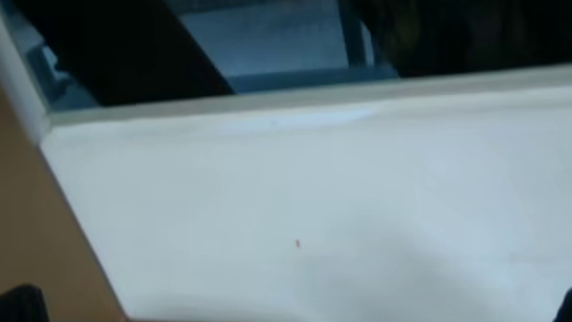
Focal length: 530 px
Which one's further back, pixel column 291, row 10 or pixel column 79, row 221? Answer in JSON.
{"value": "pixel column 79, row 221"}
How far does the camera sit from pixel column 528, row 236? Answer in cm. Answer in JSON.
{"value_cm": 63.6}
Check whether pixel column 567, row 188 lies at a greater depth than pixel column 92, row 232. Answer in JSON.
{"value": false}
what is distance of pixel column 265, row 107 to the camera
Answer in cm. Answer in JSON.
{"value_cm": 65.4}
